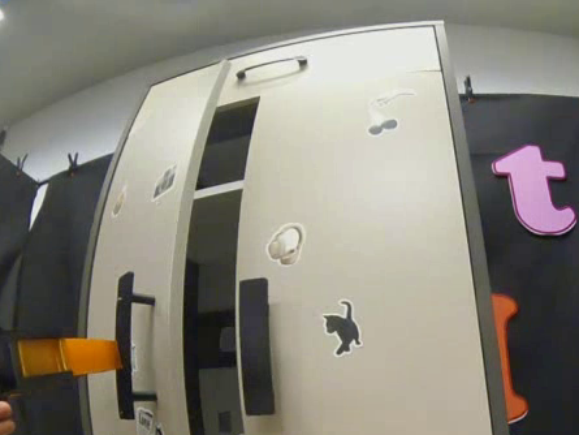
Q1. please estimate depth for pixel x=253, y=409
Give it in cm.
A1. 35.8 centimeters

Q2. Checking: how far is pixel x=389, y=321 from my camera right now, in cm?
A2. 38.8 centimeters

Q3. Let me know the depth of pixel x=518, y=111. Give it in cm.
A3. 102.5 centimeters

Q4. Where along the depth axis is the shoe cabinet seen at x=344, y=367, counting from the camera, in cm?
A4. 38.1 centimeters

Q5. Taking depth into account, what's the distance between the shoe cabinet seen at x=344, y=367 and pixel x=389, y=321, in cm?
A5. 7.0 centimeters

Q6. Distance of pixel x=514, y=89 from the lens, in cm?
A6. 173.4 centimeters

